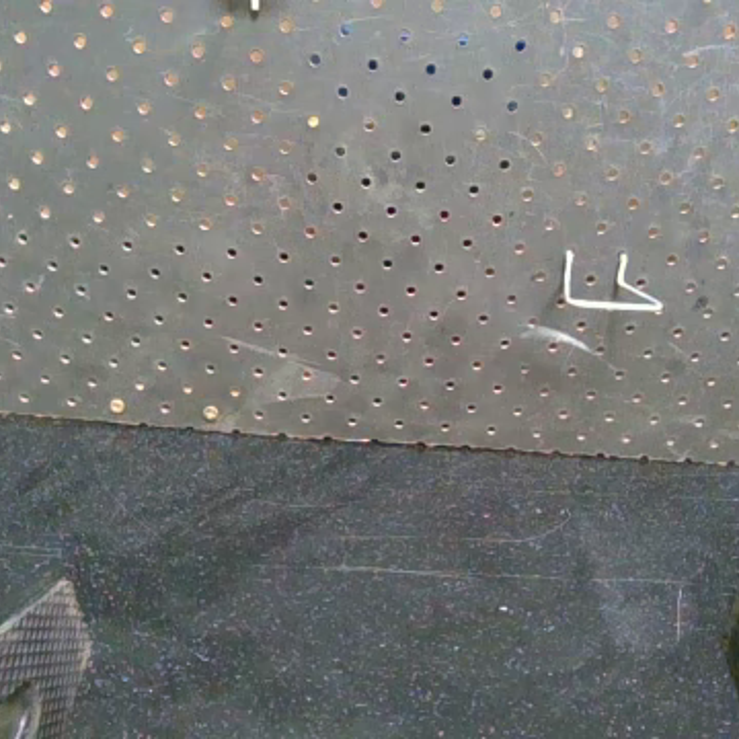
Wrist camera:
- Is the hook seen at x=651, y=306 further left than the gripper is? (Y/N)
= N
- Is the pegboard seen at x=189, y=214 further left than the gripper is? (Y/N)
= Y
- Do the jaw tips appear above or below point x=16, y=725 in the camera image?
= above
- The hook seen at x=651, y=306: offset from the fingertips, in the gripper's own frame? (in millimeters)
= right 117 / down 46 / forward 252
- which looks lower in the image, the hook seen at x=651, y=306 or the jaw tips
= the jaw tips
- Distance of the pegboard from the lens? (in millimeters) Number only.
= 328
